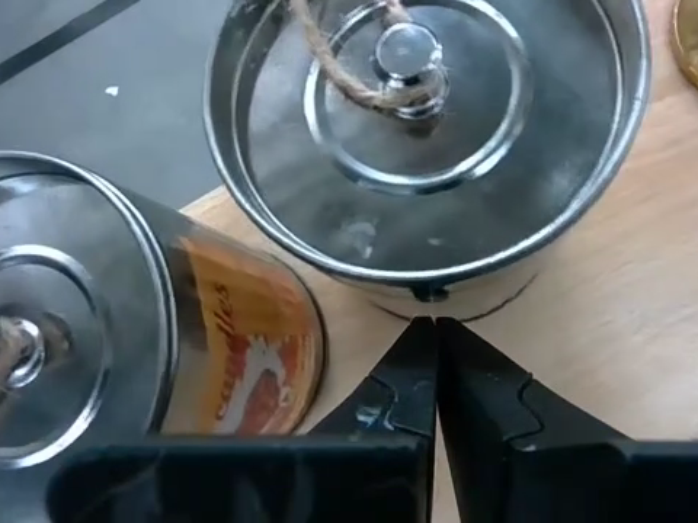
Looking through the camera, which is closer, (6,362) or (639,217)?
(6,362)

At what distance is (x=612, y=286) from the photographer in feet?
0.473

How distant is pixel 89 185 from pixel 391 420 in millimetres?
73

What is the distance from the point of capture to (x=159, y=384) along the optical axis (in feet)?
0.275

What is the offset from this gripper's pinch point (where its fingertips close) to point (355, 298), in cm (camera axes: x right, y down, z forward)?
(-1.7, -0.7, 5.9)

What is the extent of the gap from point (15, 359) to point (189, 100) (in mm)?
1477

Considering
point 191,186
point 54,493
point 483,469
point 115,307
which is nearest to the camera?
point 54,493

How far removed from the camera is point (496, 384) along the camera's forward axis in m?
0.071

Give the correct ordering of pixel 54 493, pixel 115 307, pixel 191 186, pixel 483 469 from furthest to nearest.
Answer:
pixel 191 186 → pixel 115 307 → pixel 483 469 → pixel 54 493

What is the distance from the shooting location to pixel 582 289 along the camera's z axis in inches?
5.77

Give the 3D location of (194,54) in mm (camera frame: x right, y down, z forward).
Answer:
(-456, -617, 1445)

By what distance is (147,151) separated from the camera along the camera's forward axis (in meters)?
1.440

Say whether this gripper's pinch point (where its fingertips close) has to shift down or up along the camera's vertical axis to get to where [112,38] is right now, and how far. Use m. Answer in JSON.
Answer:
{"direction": "up", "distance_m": 0.717}

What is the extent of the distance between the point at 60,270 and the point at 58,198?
0.046 feet

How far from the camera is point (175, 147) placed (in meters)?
1.415

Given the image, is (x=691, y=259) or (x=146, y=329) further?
(x=691, y=259)

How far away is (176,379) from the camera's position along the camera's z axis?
8.5cm

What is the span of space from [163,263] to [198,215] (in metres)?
0.099

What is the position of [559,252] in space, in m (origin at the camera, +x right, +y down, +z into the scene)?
(0.070, -0.003, 0.150)

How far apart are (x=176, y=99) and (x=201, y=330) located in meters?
1.509

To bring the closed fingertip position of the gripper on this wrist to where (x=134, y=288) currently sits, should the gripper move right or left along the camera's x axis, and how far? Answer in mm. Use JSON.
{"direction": "left", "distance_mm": 58}

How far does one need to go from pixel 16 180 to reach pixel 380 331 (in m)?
0.107

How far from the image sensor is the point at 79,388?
89mm

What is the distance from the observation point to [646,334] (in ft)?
0.458

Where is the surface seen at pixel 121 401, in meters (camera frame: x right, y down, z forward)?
(-0.040, 0.025, 0.086)

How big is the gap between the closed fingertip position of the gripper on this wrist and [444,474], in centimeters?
6.2
